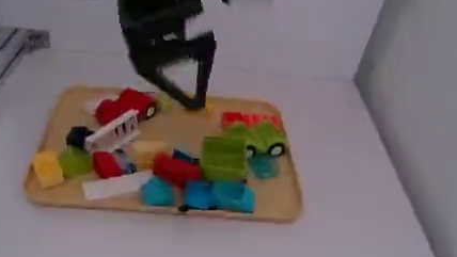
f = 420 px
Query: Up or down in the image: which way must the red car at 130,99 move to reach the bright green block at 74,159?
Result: down
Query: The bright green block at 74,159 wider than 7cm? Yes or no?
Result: no
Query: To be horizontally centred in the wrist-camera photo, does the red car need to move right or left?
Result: right
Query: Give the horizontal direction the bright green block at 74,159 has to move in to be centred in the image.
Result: right
